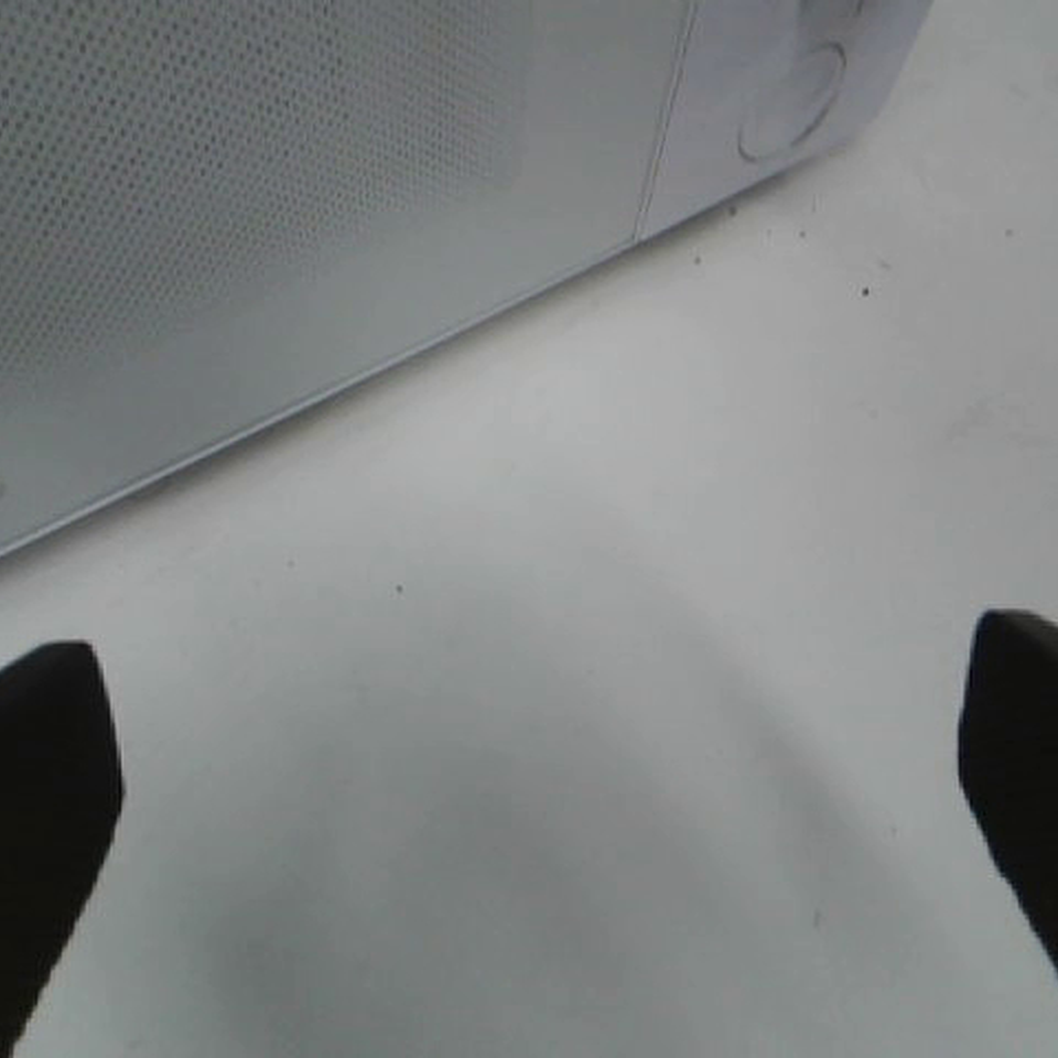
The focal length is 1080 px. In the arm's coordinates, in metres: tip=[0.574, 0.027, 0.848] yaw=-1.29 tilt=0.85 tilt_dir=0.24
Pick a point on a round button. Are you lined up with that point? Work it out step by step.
Round button: pixel (790, 109)
Where the gripper would land if lowered straight down: (496, 909)
Offset right in the image ~ 0.074 m
Offset up in the image ~ 0.208 m
Image right, in the arm's axes = (cos(yaw), sin(yaw)) = (cos(-1.29), sin(-1.29)) = (0.277, -0.961)
Image up, in the arm's axes = (-sin(yaw), cos(yaw)) = (0.961, 0.277)
Move = offset right * image right + offset up * image up = 0.074 * (0.277, -0.961) + 0.208 * (0.961, 0.277) = (0.220, -0.013) m
New position = tip + move = (0.574, 0.027) + (0.220, -0.013) = (0.794, 0.014) m
Distance to move = sqrt(0.220**2 + (-0.013)**2) = 0.220 m
Lined up (within 0.02 m)? 0.220 >= 0.02, so no
